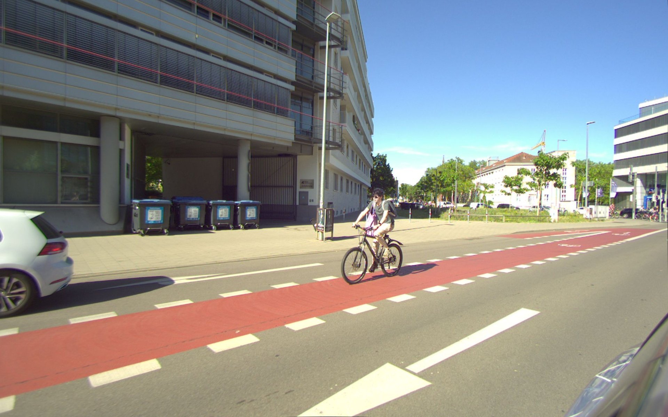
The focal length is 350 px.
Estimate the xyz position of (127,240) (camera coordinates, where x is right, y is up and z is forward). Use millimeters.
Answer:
(-6639, -1158, 11355)

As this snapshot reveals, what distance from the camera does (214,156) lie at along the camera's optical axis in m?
25.0

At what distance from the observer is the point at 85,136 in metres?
12.8

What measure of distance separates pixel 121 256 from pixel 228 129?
857cm

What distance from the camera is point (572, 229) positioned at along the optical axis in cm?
2224

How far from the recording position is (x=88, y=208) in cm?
1284

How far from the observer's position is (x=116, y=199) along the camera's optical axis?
514 inches

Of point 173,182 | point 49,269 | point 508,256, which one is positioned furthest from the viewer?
point 173,182

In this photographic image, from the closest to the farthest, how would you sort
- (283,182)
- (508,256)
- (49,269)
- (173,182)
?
(49,269) < (508,256) < (283,182) < (173,182)

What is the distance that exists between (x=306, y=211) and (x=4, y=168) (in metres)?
15.0

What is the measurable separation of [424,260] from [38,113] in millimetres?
13668

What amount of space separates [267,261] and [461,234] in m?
12.1

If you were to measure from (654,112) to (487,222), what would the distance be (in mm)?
76558

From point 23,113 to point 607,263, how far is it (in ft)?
60.1

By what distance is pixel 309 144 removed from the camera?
22584 millimetres

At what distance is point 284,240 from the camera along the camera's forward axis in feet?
42.3

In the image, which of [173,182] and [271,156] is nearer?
[271,156]

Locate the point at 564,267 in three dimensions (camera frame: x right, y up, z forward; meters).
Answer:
(5.71, -1.48, 8.39)

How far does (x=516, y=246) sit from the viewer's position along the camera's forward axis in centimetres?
1290

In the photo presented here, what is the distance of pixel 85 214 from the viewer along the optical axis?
12586 millimetres

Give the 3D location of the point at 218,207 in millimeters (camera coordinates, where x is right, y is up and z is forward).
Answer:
(-5007, -146, 15595)

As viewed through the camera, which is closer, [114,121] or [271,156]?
[114,121]

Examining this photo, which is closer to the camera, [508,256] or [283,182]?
[508,256]
